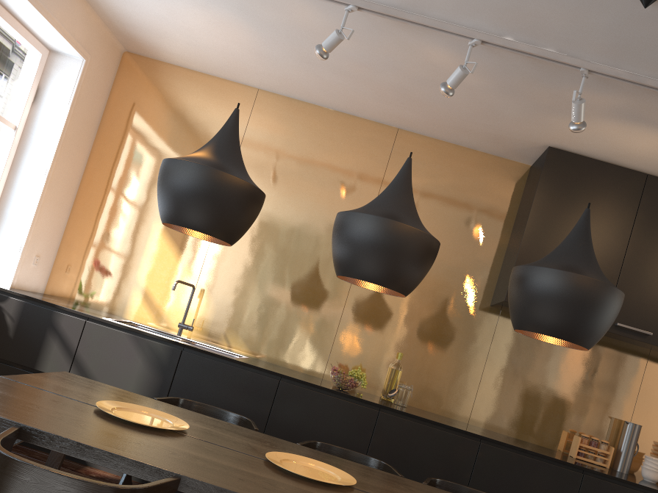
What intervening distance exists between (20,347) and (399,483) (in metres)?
2.61

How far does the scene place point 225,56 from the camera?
4528 mm

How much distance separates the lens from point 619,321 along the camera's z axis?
405 centimetres

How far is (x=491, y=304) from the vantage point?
4.54 metres

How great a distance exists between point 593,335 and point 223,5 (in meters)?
2.72

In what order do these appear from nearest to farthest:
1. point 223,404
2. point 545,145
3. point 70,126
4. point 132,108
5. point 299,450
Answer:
1. point 299,450
2. point 223,404
3. point 545,145
4. point 70,126
5. point 132,108

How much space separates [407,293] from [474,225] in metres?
2.42

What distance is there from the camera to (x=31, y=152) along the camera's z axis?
175 inches

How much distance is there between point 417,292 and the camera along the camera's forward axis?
4.63 meters

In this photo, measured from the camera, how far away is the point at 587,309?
2.21m

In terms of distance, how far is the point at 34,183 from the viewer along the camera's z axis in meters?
4.41

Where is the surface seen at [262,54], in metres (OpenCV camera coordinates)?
(-0.43, -1.22, 4.29)

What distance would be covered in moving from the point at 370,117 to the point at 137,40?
5.64 ft

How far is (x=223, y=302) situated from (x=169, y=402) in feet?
5.14

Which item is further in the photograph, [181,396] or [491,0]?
[181,396]

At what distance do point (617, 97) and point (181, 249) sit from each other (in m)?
3.01

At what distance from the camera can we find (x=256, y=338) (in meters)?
4.64

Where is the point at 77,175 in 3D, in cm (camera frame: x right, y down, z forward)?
(-183, -51, 483)

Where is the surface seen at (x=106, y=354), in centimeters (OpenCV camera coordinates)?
(-136, 66, 397)

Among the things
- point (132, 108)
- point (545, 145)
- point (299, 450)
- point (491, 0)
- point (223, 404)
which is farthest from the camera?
point (132, 108)

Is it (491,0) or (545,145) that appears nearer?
(491,0)

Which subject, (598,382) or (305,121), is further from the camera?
(305,121)

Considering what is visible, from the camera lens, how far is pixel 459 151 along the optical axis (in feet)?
15.6
